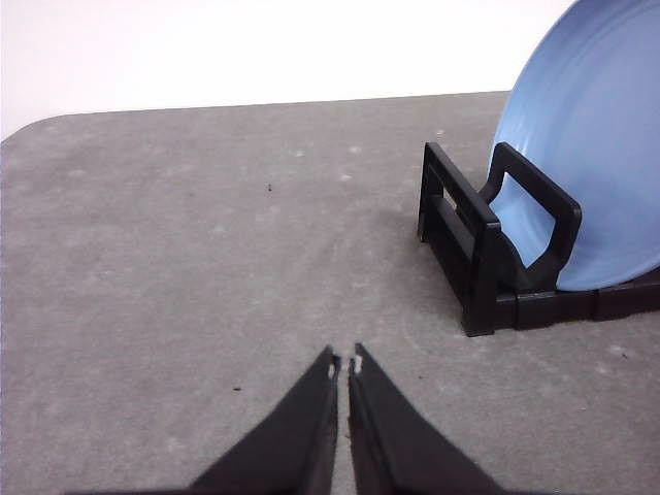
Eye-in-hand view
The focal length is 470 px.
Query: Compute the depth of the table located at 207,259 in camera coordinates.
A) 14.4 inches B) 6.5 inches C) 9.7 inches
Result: A) 14.4 inches
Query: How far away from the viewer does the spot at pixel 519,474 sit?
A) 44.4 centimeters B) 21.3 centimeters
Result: B) 21.3 centimeters
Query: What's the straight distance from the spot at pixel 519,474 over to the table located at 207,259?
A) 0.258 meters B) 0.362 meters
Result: A) 0.258 meters
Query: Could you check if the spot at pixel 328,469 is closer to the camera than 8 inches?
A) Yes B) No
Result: A) Yes
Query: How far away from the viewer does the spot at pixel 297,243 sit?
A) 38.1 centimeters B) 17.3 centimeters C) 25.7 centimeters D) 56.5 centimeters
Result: A) 38.1 centimeters
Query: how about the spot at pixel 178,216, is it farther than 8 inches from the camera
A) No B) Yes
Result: B) Yes
